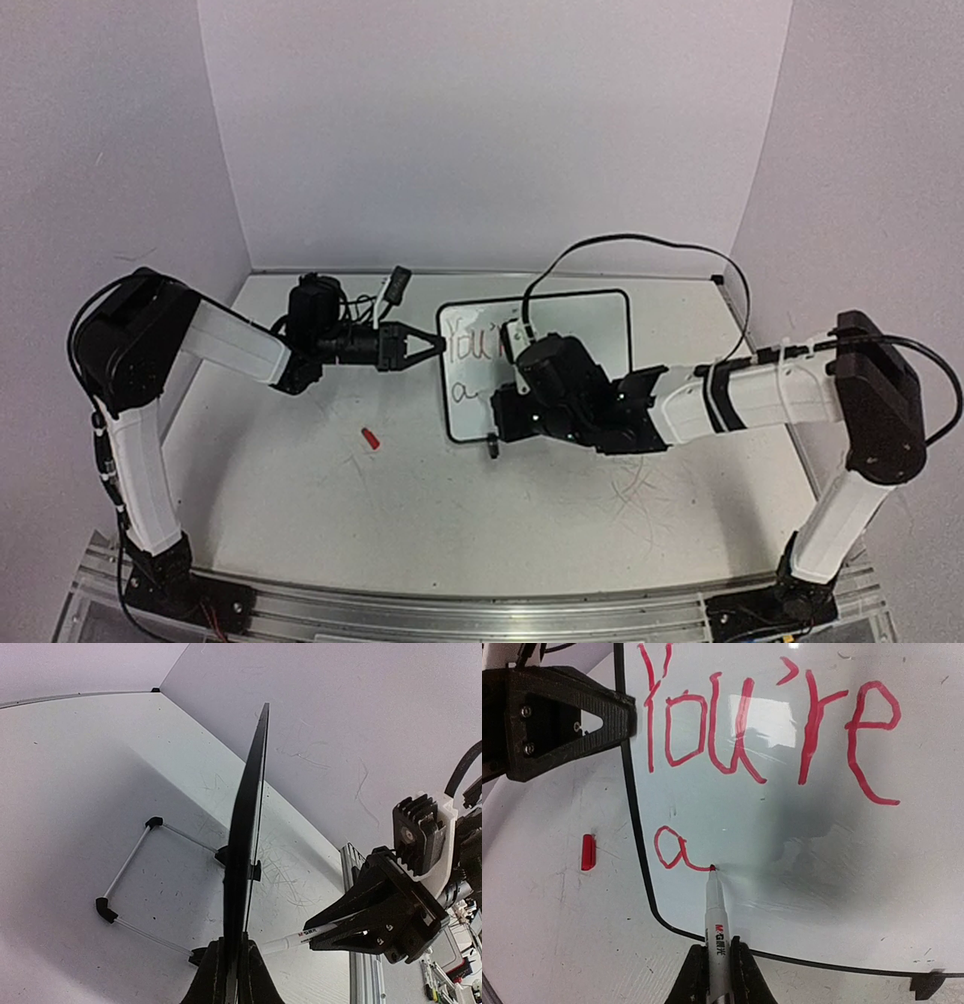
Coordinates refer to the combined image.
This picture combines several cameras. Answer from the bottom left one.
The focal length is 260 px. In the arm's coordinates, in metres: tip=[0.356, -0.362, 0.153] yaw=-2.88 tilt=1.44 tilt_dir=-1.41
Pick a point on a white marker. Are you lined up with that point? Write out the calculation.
White marker: pixel (290, 944)
Where the gripper would land if it went straight down: (128, 1001)
Offset right in the image: about 0.080 m
Offset up in the image: about 0.041 m
Image right, in the arm's axes = (cos(yaw), sin(yaw)) = (cos(-2.88), sin(-2.88)) = (-0.966, -0.259)
Image up, in the arm's axes = (-sin(yaw), cos(yaw)) = (0.259, -0.966)
Move = offset right * image right + offset up * image up = 0.080 * (-0.966, -0.259) + 0.041 * (0.259, -0.966) = (-0.067, -0.060) m
Target = tip + move = (0.356, -0.362) + (-0.067, -0.060) = (0.289, -0.422) m
Distance to move = sqrt((-0.067)^2 + (-0.060)^2) = 0.090 m
Lined up (within 0.02 m)? 0.090 >= 0.02, so no
